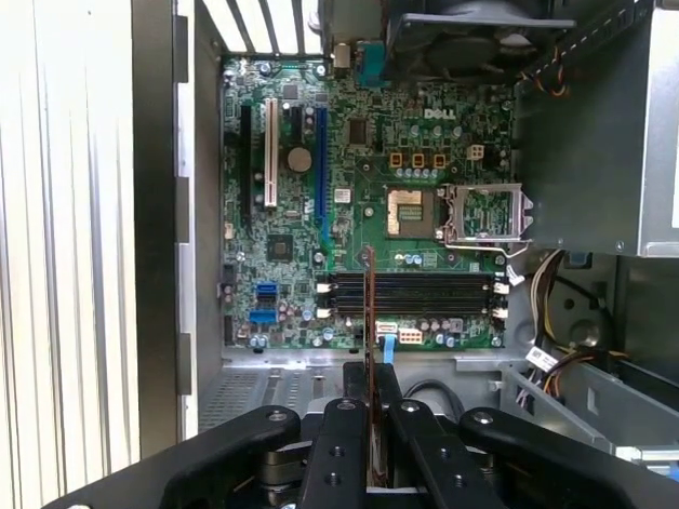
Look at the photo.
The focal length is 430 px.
Q1. What is the depth value of the spot at column 131, row 335 (cm)?
A1. 37.7 cm

Q2. distance the spot at column 662, row 486 and the spot at column 487, row 237
(in cm)
A2. 28.7 cm

Q3. What's the distance to the spot at column 487, row 237 from the camera position (cm)?
A3. 35.3 cm

Q4. what's the real distance the spot at column 573, row 399 to the spot at column 557, row 493
(in cm)
A4. 30.3 cm

